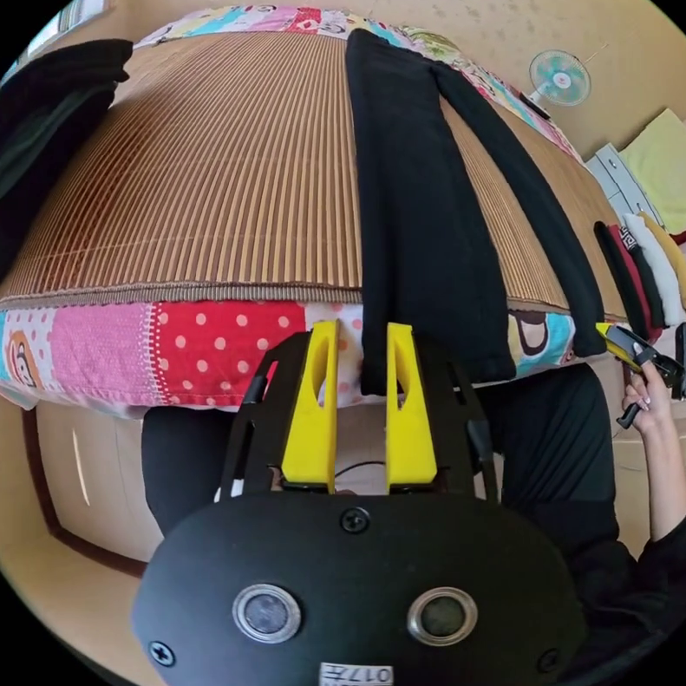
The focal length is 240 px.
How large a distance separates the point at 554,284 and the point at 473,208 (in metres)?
0.166

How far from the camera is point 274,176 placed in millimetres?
183

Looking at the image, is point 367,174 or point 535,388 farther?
point 535,388

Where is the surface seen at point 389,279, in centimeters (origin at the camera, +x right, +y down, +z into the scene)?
(3.5, -4.7, 17.6)

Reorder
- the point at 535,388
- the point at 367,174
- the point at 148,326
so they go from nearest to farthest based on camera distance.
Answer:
the point at 148,326 → the point at 367,174 → the point at 535,388

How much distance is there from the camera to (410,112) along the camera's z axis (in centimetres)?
24.7

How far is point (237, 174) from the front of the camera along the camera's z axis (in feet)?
0.577

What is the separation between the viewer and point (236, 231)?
0.164 meters

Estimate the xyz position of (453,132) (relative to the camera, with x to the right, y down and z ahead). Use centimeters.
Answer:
(17.9, -35.8, 29.2)

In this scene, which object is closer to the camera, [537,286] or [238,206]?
[238,206]

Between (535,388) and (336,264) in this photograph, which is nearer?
(336,264)

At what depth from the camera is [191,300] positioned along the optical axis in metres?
0.147

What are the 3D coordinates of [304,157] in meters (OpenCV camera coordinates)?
(-0.041, -0.178, 0.195)

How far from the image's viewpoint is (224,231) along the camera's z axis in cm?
16.2

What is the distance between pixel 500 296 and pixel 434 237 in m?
0.086

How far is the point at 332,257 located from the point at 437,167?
186 millimetres

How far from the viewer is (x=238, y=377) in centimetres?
15.8

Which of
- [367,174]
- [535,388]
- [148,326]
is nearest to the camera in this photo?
[148,326]

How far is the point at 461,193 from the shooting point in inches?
8.83

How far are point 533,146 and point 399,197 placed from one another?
0.656m

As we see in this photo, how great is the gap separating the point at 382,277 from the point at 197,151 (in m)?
0.227

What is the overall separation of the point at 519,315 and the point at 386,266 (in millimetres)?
156

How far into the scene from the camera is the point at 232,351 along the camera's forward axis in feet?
0.509
